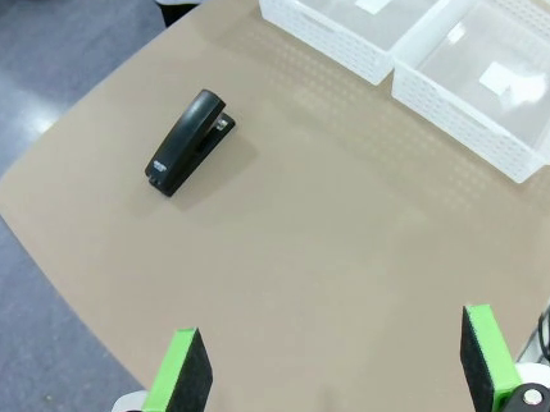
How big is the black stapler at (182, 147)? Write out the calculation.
Actual span ≈ 11.8 cm
Opposite edges: (150, 183), (224, 101)
Span in the image = √((224 − 150)² + (183 − 101)²) = 110 px
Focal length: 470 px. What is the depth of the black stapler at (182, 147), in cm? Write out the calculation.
Depth = focal length × actual span / span in the image = 470 × 11.8 / 110 = 50.4 cm
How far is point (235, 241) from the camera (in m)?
0.49
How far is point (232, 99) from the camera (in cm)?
56.1
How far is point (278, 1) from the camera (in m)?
0.55
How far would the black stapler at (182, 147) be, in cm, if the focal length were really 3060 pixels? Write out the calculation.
Depth = focal length × actual span / span in the image = 3060 × 11.8 / 110 = 328.3 cm
